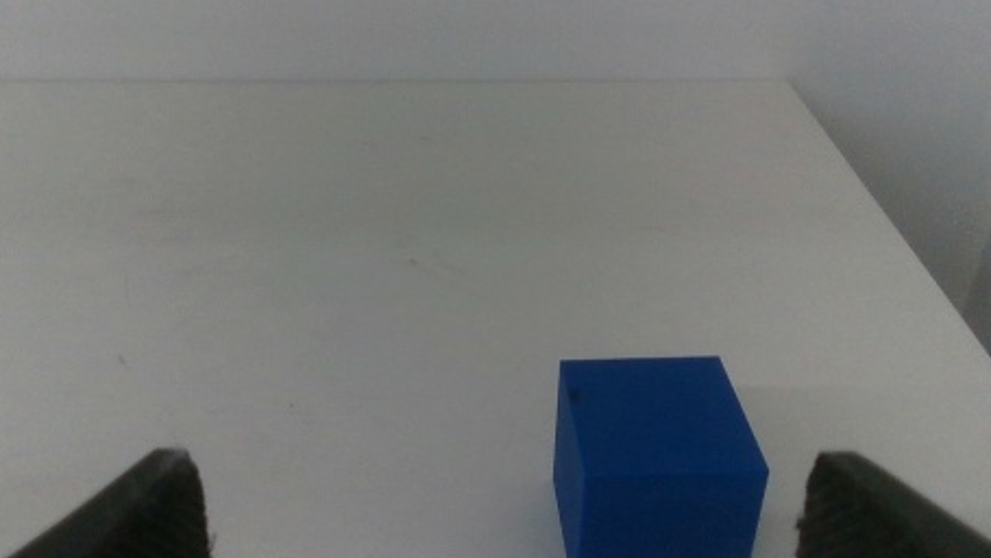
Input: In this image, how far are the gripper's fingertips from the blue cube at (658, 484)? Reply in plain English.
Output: Measured at the fingertips, my distance to the blue cube at (658, 484) is 15.0cm.
